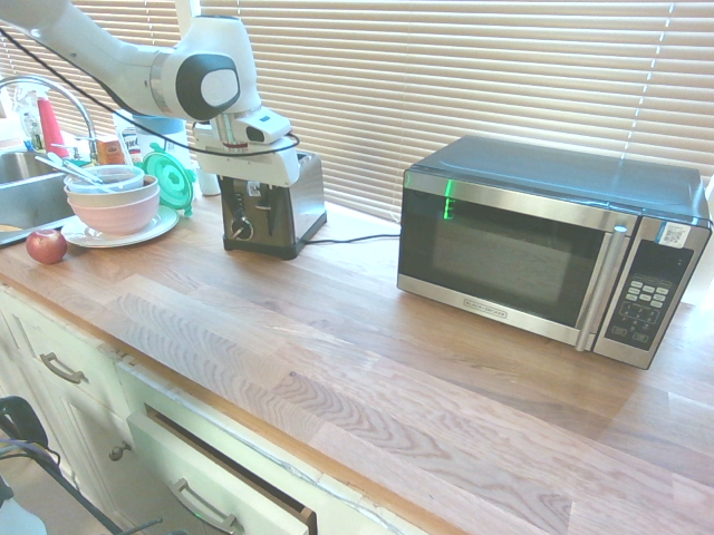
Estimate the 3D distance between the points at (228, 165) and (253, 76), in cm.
16.1
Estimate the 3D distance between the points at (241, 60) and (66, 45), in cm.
21.4
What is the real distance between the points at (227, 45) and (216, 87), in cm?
7.0
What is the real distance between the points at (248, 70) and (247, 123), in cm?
7.4
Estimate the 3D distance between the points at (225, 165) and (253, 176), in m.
0.058
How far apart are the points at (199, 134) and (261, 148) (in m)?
0.138
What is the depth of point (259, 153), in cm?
71.3
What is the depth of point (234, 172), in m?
0.761
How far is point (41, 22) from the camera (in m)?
0.427
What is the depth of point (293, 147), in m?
0.718
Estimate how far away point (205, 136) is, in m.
0.747
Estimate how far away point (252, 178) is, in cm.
75.1
